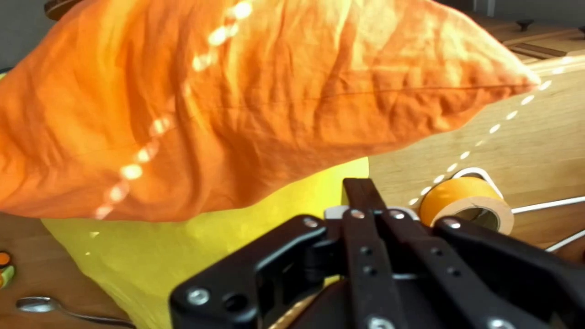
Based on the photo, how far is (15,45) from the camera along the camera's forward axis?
3.739ft

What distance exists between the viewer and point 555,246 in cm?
58.5

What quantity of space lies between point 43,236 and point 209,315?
0.61 metres

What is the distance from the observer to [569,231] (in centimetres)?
57.2

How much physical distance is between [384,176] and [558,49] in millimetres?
318

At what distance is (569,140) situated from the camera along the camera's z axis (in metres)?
0.49

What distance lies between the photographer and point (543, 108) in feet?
1.54

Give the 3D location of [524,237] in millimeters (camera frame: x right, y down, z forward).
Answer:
(394, 123, 576)

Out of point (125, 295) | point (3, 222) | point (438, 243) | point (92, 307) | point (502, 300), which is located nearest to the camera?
point (502, 300)

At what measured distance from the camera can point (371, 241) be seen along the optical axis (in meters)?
0.10

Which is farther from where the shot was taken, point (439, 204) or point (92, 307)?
point (92, 307)

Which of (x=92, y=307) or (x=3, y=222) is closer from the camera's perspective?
(x=3, y=222)

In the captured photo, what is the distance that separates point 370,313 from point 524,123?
520 mm

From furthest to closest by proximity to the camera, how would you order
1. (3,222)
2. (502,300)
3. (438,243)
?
(3,222) → (438,243) → (502,300)

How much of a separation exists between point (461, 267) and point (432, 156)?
43.9 cm

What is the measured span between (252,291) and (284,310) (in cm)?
2.7

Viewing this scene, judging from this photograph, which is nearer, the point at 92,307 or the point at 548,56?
the point at 548,56

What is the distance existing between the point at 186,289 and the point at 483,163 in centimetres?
52.2

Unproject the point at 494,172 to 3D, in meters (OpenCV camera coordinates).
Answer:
(0.304, 0.009, 0.512)

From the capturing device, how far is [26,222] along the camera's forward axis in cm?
53.6

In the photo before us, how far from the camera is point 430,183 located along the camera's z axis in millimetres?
518

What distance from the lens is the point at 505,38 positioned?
0.64 meters

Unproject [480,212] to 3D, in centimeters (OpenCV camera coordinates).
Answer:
(27.3, 6.9, 49.5)
